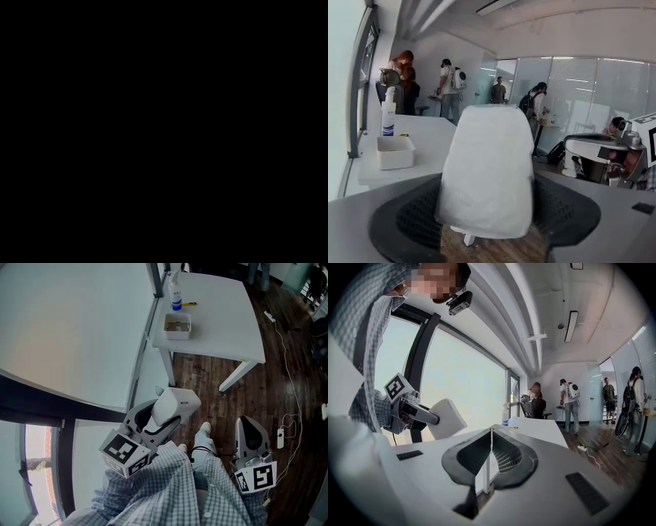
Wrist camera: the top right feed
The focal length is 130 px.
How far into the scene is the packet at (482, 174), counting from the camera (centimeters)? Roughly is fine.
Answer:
8
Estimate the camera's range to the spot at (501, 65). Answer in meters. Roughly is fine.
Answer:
4.11
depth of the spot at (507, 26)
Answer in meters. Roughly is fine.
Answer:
3.55
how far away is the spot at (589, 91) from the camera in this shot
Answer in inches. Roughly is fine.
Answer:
93
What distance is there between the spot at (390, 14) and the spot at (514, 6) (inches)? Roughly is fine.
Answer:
116
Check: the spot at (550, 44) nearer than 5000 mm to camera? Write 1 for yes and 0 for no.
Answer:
1
